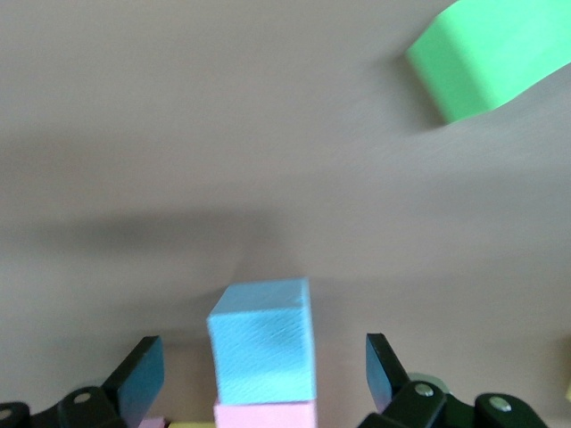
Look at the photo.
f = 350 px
[request] Can you tell if the blue block located at (264, 352) is more than 10 cm away from the camera?
[reply] yes
[request] Give me the range from the camera to point (320, 261). Tell me briefly.
[reply] The distance between the lens and point (320, 261) is 26.0 cm.
[request] What's the camera's distance to point (84, 75)? Tell me briefly.
[reply] The camera is separated from point (84, 75) by 25.3 cm.
